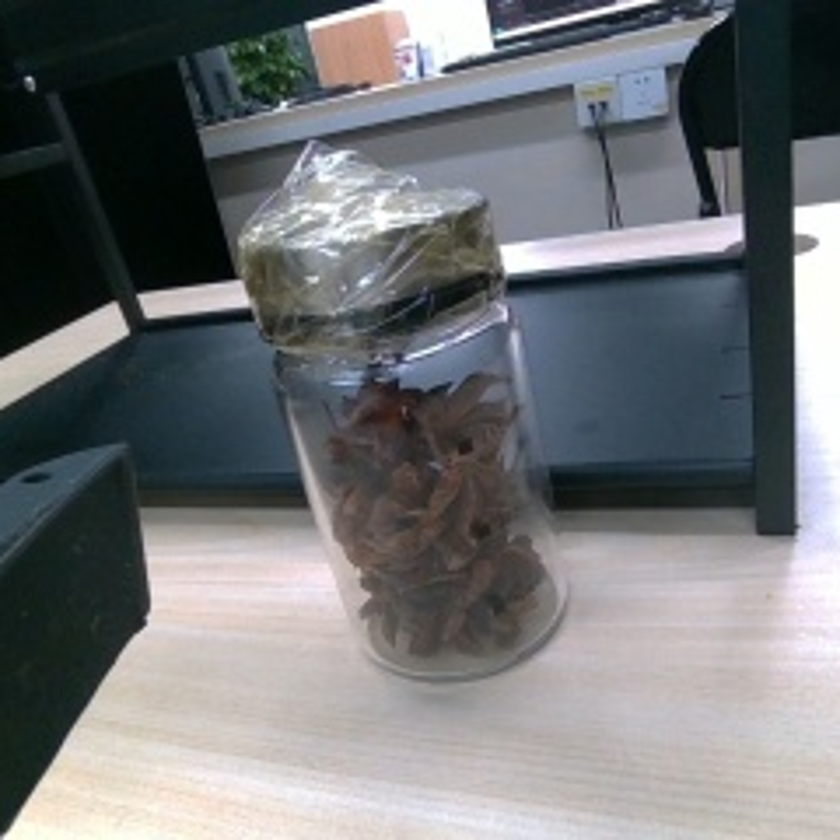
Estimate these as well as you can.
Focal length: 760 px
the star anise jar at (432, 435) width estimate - 0.060 meters
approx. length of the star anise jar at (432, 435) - 0.142 meters
